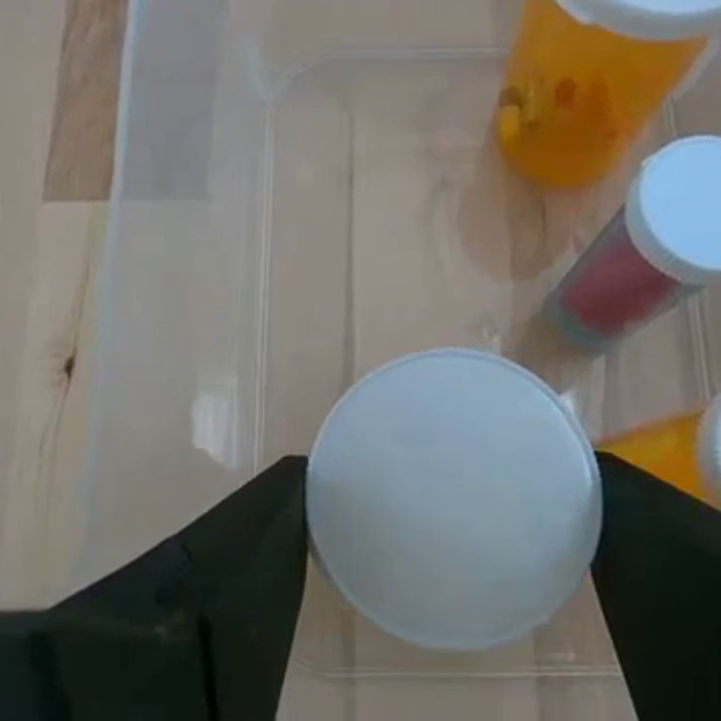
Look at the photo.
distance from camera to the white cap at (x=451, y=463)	9.4 cm
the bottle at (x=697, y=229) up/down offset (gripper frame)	up 3.9 cm
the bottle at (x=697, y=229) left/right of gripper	right
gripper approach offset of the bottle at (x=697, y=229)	1.6 cm
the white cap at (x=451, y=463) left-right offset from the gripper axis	right 0.3 cm
